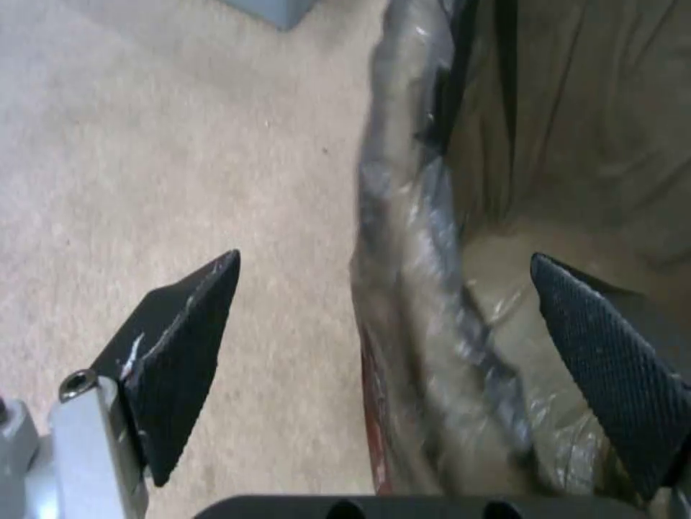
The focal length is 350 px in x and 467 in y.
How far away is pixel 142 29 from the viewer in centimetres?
47.5

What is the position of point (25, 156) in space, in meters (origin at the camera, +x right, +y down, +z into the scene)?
(-0.358, -0.091, 0.389)

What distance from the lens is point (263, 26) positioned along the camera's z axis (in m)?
0.485

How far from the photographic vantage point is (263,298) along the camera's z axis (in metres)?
0.340

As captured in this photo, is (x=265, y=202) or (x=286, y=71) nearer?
(x=265, y=202)

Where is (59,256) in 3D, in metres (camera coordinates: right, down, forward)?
(-0.284, -0.006, 0.344)

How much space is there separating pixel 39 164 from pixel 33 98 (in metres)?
0.085

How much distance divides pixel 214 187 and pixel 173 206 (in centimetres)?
4.5

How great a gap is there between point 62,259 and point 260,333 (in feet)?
0.679

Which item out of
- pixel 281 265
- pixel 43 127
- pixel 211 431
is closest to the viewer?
pixel 211 431

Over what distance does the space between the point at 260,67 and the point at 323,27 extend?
4.03 inches

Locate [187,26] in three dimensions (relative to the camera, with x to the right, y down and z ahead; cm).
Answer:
(-21.9, -24.4, 47.9)

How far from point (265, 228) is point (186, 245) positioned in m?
0.080

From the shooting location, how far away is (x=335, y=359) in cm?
32.0

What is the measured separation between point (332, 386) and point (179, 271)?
0.175 metres

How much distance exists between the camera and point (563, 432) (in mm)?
283

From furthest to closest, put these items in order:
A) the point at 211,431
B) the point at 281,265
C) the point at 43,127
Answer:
1. the point at 43,127
2. the point at 281,265
3. the point at 211,431

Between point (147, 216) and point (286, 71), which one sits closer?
point (147, 216)

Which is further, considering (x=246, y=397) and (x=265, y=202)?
(x=265, y=202)

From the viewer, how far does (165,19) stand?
0.482m

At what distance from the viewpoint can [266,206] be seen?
38.0 cm

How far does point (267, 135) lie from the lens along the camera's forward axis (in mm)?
416

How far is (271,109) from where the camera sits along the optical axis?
0.432 m
